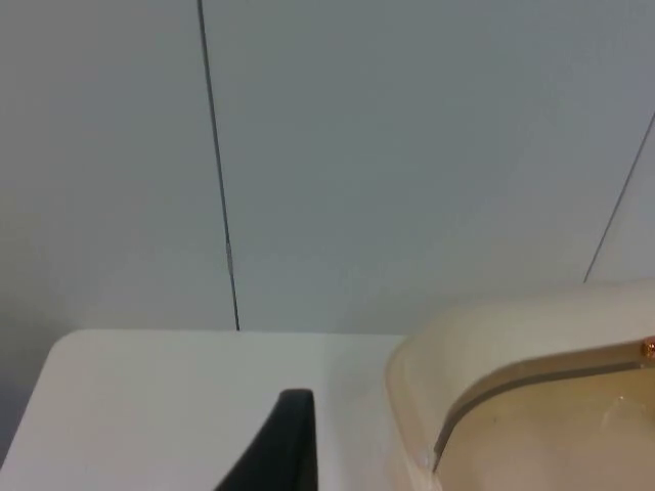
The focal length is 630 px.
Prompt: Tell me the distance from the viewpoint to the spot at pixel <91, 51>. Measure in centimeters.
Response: 52 cm.

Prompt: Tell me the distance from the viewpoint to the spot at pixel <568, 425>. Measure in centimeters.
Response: 67 cm.

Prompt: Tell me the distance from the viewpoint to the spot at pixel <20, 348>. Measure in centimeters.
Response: 78 cm.

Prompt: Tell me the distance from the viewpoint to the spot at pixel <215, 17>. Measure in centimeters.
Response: 50 cm.

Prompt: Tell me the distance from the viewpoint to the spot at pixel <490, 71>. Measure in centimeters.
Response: 54 cm.

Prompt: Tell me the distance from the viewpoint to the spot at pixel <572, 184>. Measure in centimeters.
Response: 62 cm.

